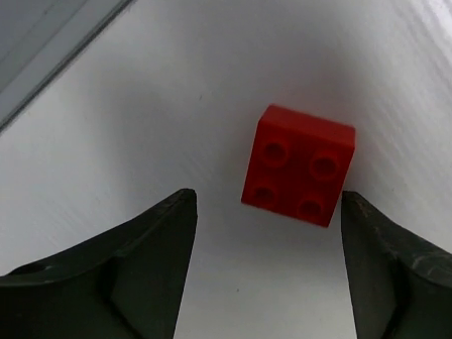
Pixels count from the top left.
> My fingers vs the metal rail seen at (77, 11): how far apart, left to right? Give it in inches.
left by 2.8 in
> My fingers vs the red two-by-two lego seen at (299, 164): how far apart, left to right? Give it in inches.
right by 0.4 in
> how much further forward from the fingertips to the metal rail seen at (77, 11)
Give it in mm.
~51 mm
